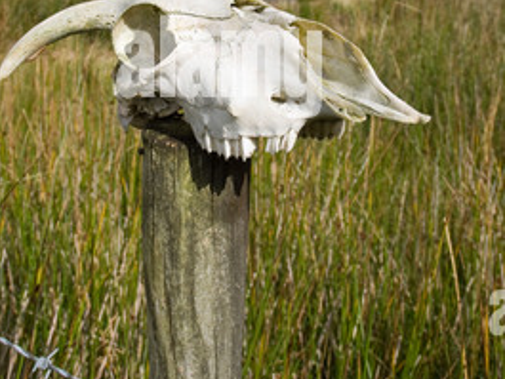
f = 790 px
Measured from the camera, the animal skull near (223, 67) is 55.0 cm away.
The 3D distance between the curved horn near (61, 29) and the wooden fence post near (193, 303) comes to 23.9 cm.
